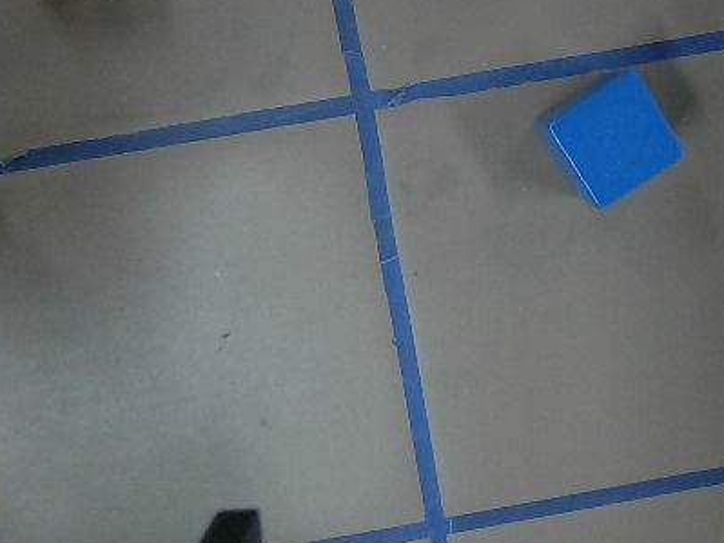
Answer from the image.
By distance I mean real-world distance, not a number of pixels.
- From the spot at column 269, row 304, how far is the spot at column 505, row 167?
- 14.5 centimeters
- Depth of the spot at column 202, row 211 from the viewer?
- 45.3 centimeters
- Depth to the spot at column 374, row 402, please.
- 46.9 centimeters
